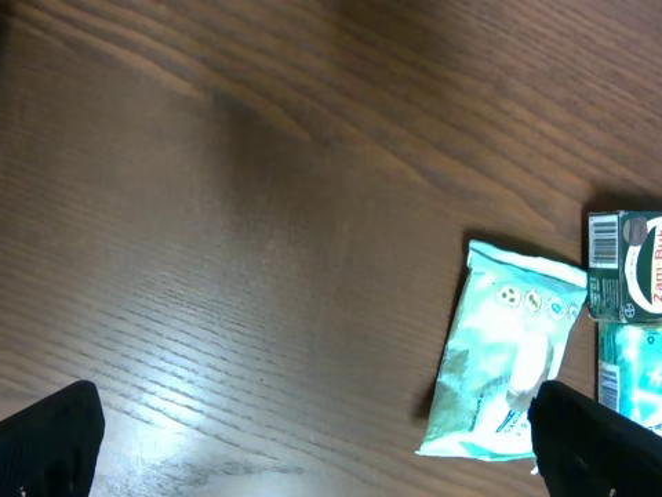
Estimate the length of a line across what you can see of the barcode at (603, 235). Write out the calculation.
Physical span ≈ 3.1 cm
Endpoints: (603, 216), (603, 268)
Span in the image = 268 − 216 = 52 px
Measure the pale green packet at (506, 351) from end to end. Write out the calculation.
Physical span ≈ 11.7 cm
Endpoints: (479, 459), (530, 257)
Span in the image = √((530 − 479)² + (459 − 257)²) = 208 px
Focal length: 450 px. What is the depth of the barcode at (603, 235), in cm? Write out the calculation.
Depth = focal length × physical span / span in the image = 450 × 3.1 / 52 = 26.8 cm
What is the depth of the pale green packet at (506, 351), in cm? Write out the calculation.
Depth = focal length × physical span / span in the image = 450 × 11.7 / 208 = 25.3 cm
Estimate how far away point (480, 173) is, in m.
0.267
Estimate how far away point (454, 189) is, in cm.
26.5
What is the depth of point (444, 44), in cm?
26.0
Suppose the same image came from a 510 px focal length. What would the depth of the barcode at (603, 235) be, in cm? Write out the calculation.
Depth = focal length × physical span / span in the image = 510 × 3.1 / 52 = 30.4 cm
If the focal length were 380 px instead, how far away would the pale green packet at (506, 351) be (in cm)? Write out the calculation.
Depth = focal length × physical span / span in the image = 380 × 11.7 / 208 = 21.4 cm
